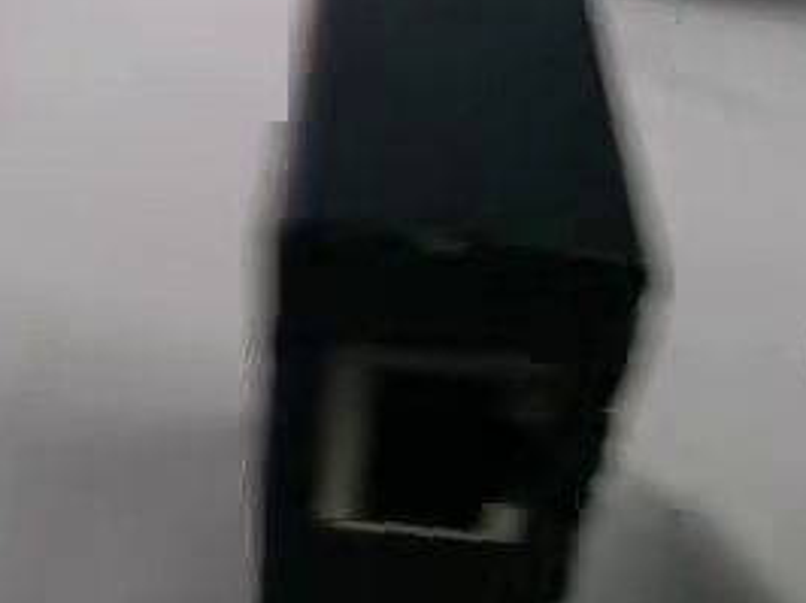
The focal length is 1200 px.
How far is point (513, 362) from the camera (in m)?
0.069
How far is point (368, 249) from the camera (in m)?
0.067
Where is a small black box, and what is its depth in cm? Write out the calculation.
Location: (443, 295)
Edges: (267, 347), (622, 383)
Size in pixels = sqrt((622 - 267)^2 + (383 - 347)^2) = 357 px
Actual size ≈ 2.1 cm
Distance from the camera = focal length * actual size / size in pixels = 1200 * 2.1 / 357 = 7.1 cm
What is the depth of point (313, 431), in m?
0.073
